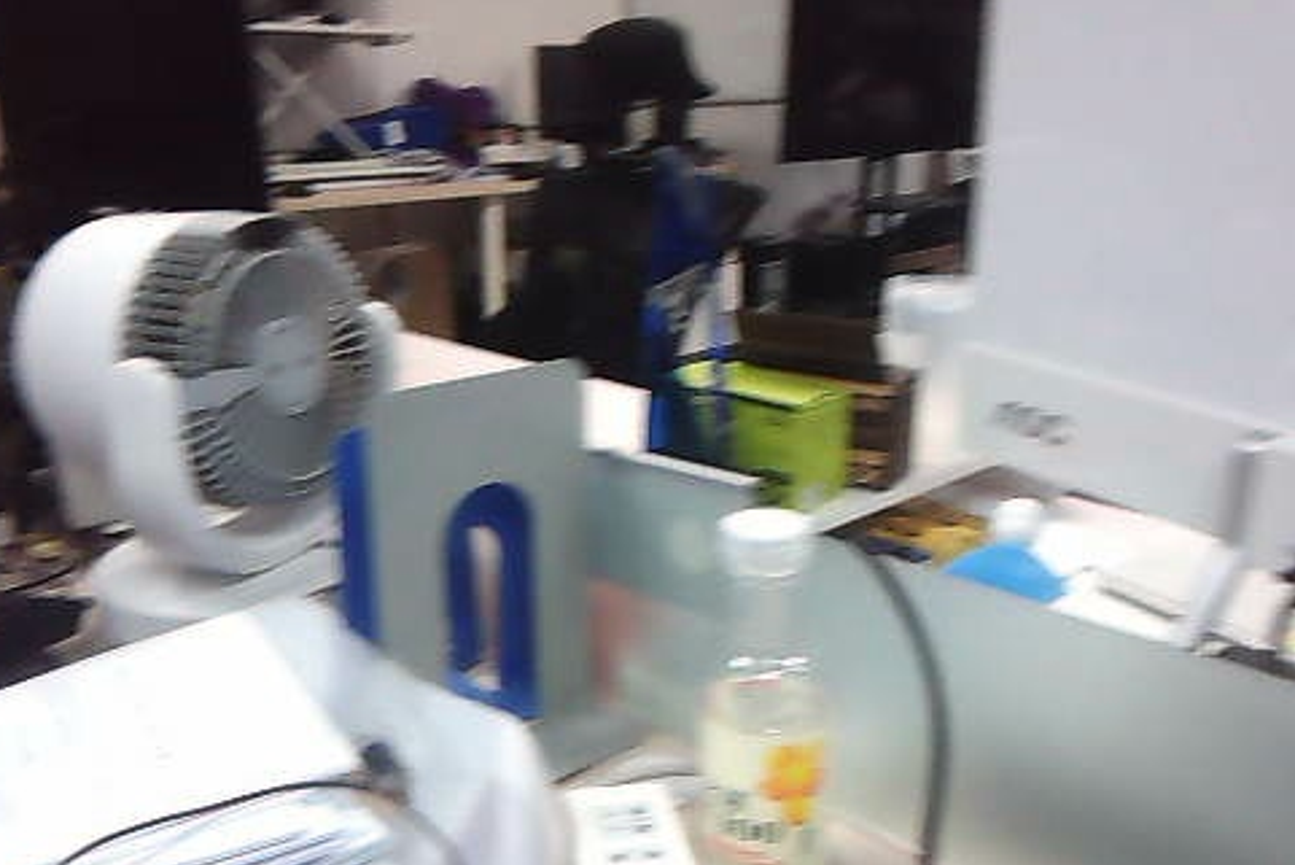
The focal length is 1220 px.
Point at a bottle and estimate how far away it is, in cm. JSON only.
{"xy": [763, 720], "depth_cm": 56.2}
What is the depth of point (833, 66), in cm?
410.3
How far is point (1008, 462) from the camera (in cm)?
81.2
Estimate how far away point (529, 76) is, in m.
4.122
